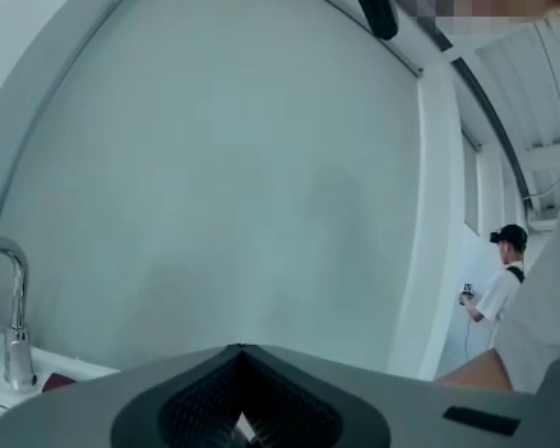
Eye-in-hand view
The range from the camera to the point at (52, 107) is 404 mm.
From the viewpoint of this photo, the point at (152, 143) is 551 mm away.
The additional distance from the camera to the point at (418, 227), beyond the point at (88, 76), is 702 mm.
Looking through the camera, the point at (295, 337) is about 744 mm away.
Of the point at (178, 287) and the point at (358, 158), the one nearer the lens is the point at (178, 287).
